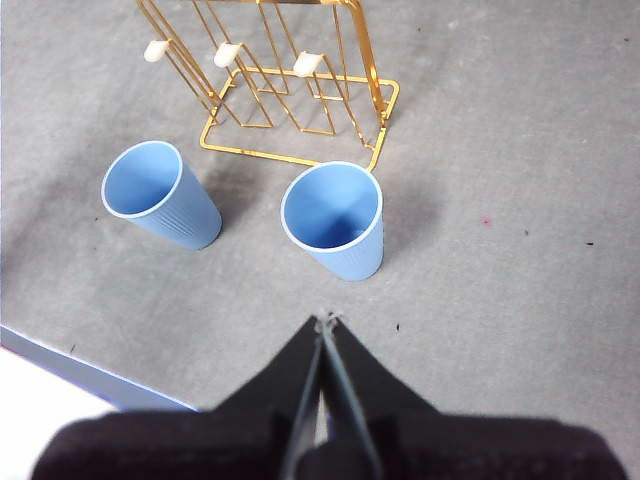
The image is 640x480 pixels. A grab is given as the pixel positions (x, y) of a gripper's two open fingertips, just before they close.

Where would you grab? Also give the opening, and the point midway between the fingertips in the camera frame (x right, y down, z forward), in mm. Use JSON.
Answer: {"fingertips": [[288, 239], [384, 192]], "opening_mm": 90, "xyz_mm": [7, -19, 378]}

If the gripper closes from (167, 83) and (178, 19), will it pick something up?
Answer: Yes

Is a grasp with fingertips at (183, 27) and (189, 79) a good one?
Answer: No

